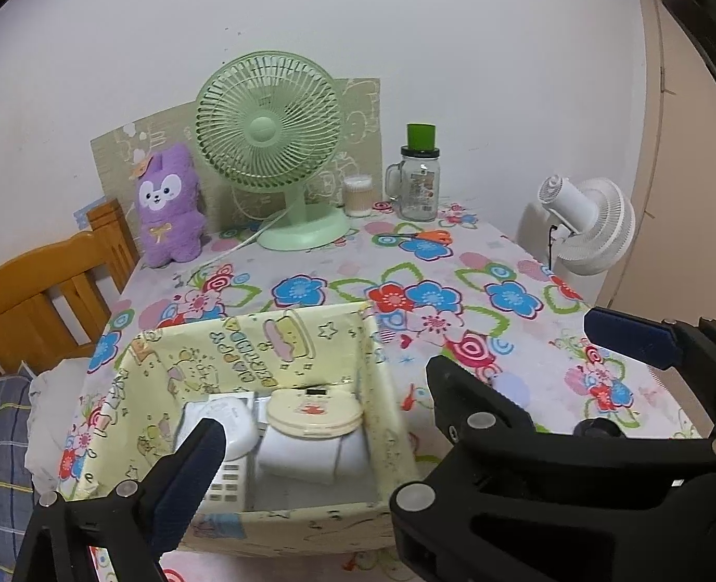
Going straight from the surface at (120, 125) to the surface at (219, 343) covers 21.9 inches.
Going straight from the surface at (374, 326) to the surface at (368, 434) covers 3.3 inches.
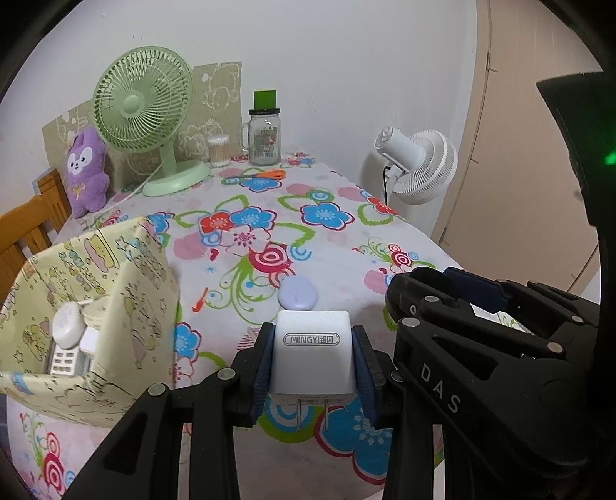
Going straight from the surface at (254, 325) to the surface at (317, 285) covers 3.1 inches.
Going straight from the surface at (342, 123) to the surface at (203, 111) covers 17.2 inches.
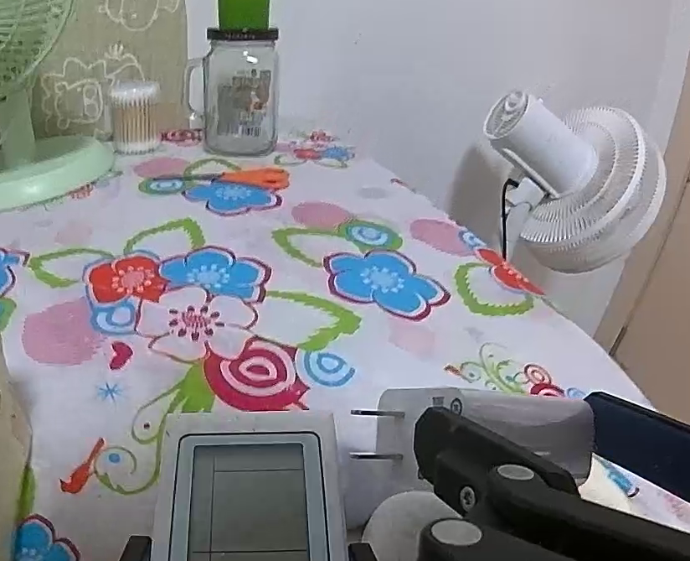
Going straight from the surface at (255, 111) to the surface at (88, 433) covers 15.4 inches.
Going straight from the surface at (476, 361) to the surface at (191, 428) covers 8.0 inches.
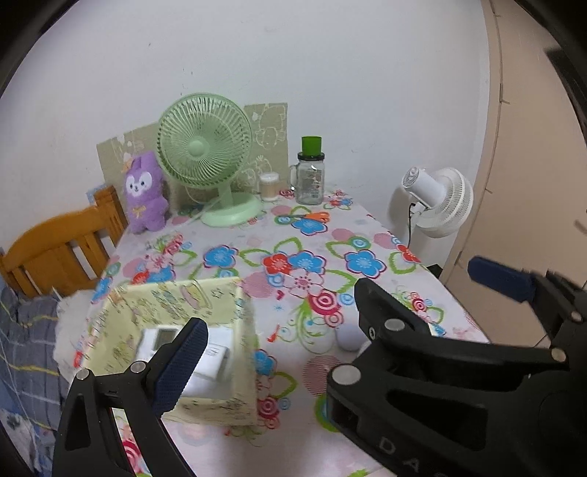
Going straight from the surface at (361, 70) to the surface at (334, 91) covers 5.2 inches.
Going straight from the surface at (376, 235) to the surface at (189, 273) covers 16.2 inches.
